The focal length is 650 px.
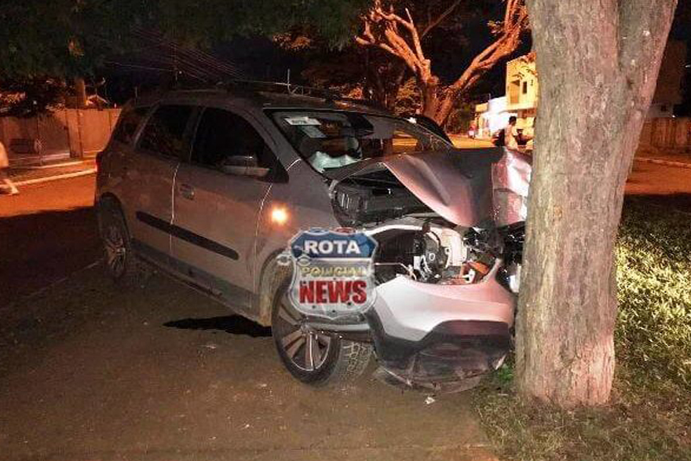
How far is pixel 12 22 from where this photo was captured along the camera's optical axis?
20.9 ft

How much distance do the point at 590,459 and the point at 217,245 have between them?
9.40ft

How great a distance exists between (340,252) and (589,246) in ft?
4.56

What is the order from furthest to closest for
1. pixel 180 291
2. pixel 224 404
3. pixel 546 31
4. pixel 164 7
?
pixel 164 7
pixel 180 291
pixel 224 404
pixel 546 31

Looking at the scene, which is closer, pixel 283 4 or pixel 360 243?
pixel 360 243

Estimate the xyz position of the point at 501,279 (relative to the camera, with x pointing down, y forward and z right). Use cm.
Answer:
(30, 400, 95)

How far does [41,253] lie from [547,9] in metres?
7.12

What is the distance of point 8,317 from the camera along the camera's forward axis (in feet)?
18.4

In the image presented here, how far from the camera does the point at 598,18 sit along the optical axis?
3.25 m

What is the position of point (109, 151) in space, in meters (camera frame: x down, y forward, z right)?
(-0.78, 6.48, -2.34)

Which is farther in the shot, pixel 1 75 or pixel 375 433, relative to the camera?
pixel 1 75

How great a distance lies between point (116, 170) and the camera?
6247mm

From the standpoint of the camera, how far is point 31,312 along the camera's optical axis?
5755 mm

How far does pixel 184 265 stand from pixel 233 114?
51.2 inches

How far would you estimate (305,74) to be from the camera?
39.1m

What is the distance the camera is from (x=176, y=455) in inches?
136

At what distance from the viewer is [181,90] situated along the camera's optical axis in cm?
585

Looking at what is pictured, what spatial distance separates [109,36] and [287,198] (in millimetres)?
4247

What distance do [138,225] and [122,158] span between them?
0.72 metres

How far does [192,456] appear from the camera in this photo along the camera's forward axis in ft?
11.3

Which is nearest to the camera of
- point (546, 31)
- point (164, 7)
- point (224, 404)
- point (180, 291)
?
point (546, 31)

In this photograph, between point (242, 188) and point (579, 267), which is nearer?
point (579, 267)

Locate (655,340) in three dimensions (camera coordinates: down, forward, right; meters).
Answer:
(0.79, 4.70, 2.23)
